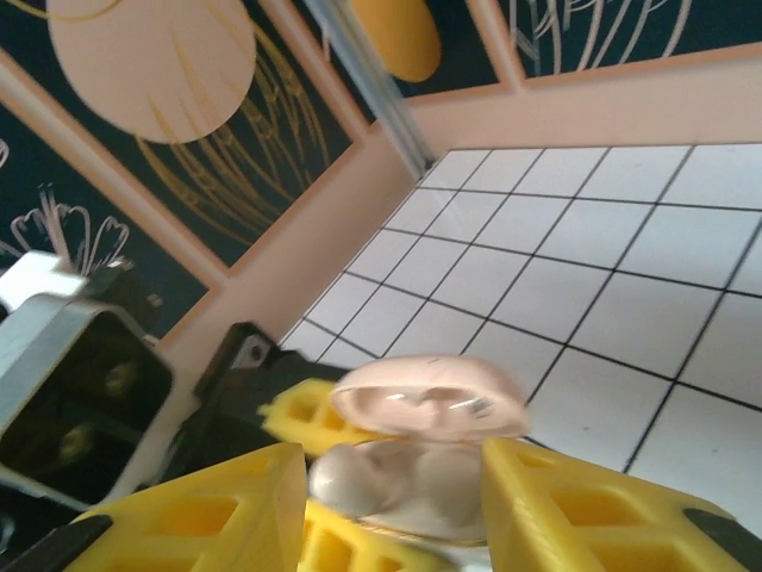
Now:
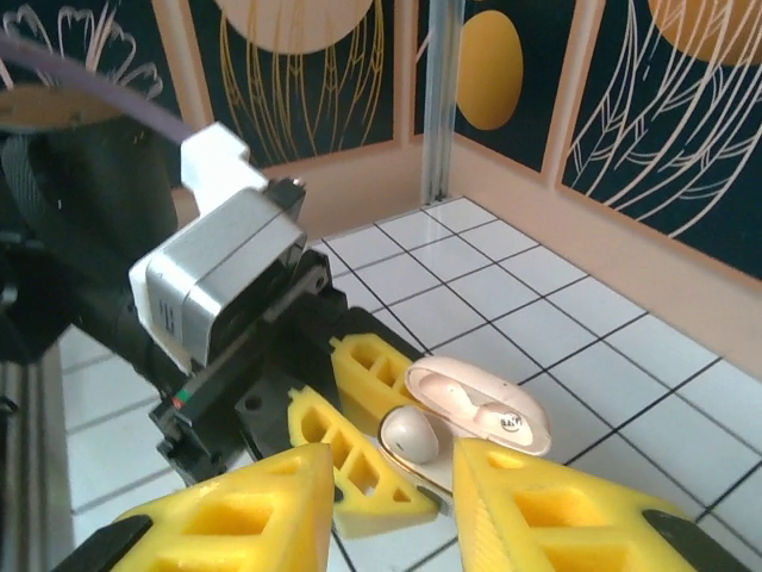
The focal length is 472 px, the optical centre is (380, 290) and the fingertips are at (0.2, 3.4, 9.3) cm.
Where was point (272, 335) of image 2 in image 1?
[198, 433]
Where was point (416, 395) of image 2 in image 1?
[365, 425]
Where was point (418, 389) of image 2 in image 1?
[362, 417]
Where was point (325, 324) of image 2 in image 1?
[251, 394]
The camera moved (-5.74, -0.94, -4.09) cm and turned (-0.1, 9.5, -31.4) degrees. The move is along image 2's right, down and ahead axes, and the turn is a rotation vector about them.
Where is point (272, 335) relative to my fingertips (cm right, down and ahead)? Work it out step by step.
Match in image 1: (198, 433)
Lens distortion: small
With the camera's turn undone = (198, 433) rotated by (0.1, -9.5, 31.4) degrees = (50, 297)
Parallax in x = 50 - 272 = -222 px
Pixels from centre = 50 - 380 = -330 px
Depth = (focal length * move right - pixels from centre * move ahead) / parallax = (472 * (-5.74) - (-330) * (-4.09)) / (-222) = (-2709.28 - 1349.7) / (-222) = -4058.98 / (-222) = 18.3 cm
Right of the camera = (x - centre x) * depth / focal length = (272 - 380) * 18.3 / 472 = -4.2 cm
Down from the camera = (y - centre y) * depth / focal length = (335 - 290) * 18.3 / 472 = 1.7 cm
From the fingertips = (right, down, depth) - fingertips = (-4.2, 1.7, 18.3) - (0.2, 3.4, 9.3) = (-4.4, -1.7, 9.0) cm
Between the fingers? no
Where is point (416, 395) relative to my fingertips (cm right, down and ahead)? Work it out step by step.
Match in image 1: (365, 425)
Lens distortion: small
With the camera's turn undone = (365, 425) rotated by (0.1, -9.5, 31.4) degrees = (219, 379)
Parallax in x = 219 - 416 = -197 px
Pixels from centre = 219 - 380 = -161 px
Depth = (focal length * move right - pixels from centre * move ahead) / parallax = (472 * (-5.74) - (-161) * (-4.09)) / (-197) = (-2709.28 - 658.49) / (-197) = -3367.77 / (-197) = 17.1 cm
Right of the camera = (x - centre x) * depth / focal length = (416 - 380) * 17.1 / 472 = 1.3 cm
Down from the camera = (y - centre y) * depth / focal length = (395 - 290) * 17.1 / 472 = 3.8 cm
From the fingertips = (right, down, depth) - fingertips = (1.3, 3.8, 17.1) - (0.2, 3.4, 9.3) = (1.1, 0.4, 7.8) cm
Between the fingers? no
